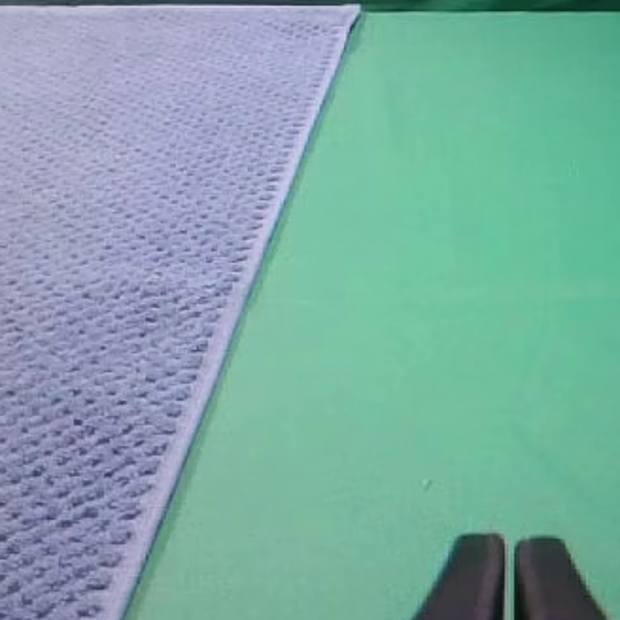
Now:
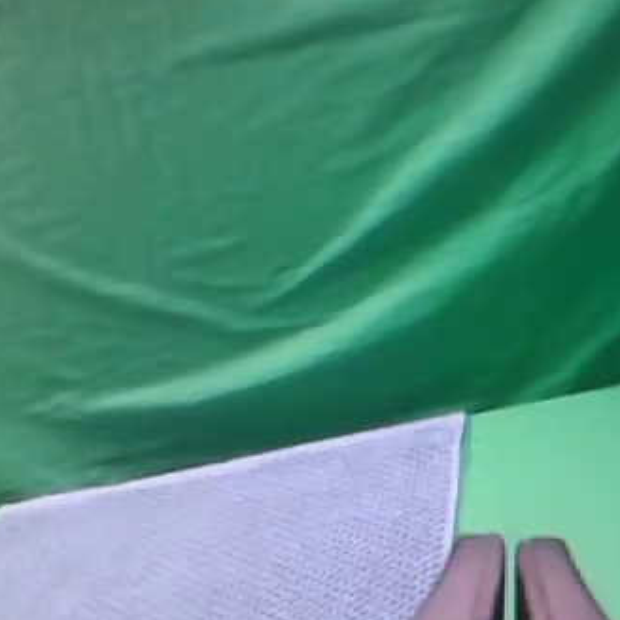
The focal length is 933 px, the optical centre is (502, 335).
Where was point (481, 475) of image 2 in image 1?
[367, 58]
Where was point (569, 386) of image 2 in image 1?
[485, 6]
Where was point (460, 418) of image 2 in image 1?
[355, 8]
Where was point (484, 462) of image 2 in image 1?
[373, 48]
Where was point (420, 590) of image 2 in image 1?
[276, 136]
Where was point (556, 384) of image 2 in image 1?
[468, 5]
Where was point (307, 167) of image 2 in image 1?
out of view
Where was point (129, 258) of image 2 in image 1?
out of view
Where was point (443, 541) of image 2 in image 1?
[311, 101]
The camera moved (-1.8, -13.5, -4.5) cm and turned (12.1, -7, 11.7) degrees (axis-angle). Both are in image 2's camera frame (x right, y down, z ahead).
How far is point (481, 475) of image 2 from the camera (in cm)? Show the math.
In image 1: (367, 58)
Lens distortion: small
Corrected for the turn = (367, 58) rotated by (-12.1, 7, -11.7) degrees = (453, 283)
Disparity in y = 283 - 475 = -192 px
Pixels from centre = 283 - 335 = -52 px
Depth = (focal length * move down - pixels from centre * move ahead) / disparity = (933 * (-13.5) - (-52) * (-4.5)) / (-192) = (-12595.5 - 234) / (-192) = -12829.5 / (-192) = 66.8 cm
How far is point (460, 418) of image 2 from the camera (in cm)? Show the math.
In image 1: (355, 8)
Lens distortion: small
Corrected for the turn = (355, 8) rotated by (-12.1, 7, -11.7) degrees = (434, 241)
Disparity in y = 241 - 418 = -177 px
Pixels from centre = 241 - 335 = -94 px
Depth = (focal length * move down - pixels from centre * move ahead) / disparity = (933 * (-13.5) - (-94) * (-4.5)) / (-177) = (-12595.5 - 423) / (-177) = -13018.5 / (-177) = 73.6 cm
